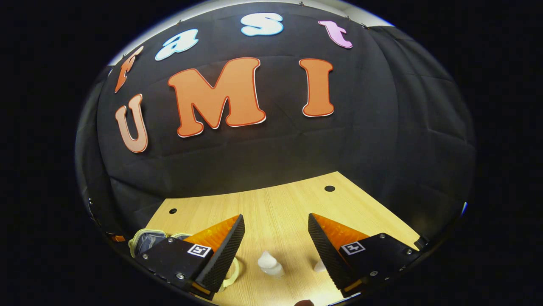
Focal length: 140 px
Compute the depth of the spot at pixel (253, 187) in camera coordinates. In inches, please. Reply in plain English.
The distance between the lens and the spot at pixel (253, 187) is 25.7in.
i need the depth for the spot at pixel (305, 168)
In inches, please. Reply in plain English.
The spot at pixel (305, 168) is at a depth of 25.8in.
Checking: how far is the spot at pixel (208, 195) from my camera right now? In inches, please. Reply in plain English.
Along the camera's viewing axis, the spot at pixel (208, 195) is 24.6in out.
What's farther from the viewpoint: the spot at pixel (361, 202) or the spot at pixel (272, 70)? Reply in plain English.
Of the spot at pixel (361, 202) and the spot at pixel (272, 70), the one farther from the camera is the spot at pixel (361, 202).
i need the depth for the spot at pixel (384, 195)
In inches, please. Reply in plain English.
The range from the camera to the spot at pixel (384, 195) is 23.5in.
